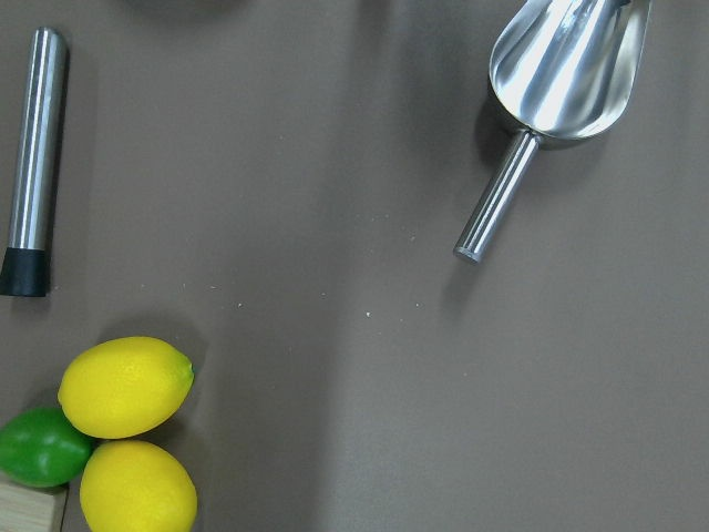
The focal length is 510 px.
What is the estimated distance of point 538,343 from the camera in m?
0.374

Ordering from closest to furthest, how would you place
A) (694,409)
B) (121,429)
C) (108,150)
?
(121,429), (694,409), (108,150)

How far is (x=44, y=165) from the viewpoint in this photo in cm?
38.6

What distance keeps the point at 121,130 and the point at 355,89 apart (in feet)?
0.608

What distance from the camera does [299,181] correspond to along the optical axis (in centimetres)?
38.9

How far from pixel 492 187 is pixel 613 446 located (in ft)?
0.683

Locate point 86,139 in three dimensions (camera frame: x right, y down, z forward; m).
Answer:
(-0.211, -0.098, 0.401)

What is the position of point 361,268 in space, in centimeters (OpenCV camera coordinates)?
(0.5, 0.3, 38.4)

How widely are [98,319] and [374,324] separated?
0.214 meters

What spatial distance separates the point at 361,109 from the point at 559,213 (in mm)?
167

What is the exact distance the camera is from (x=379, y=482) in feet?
1.236

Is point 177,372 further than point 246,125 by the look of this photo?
No

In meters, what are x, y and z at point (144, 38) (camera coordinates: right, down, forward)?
(-0.166, -0.178, 0.402)

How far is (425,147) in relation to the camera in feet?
1.262

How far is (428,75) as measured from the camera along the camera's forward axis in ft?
1.270

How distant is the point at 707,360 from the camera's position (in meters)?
0.366

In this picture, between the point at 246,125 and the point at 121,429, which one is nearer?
the point at 121,429

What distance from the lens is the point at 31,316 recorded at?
1.304ft

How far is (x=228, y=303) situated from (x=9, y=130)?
0.225 m

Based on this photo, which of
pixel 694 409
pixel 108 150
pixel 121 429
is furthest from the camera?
pixel 108 150

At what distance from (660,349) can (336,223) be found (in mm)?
253

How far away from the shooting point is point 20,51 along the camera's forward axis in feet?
1.336

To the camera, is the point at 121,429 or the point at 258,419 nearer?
the point at 121,429
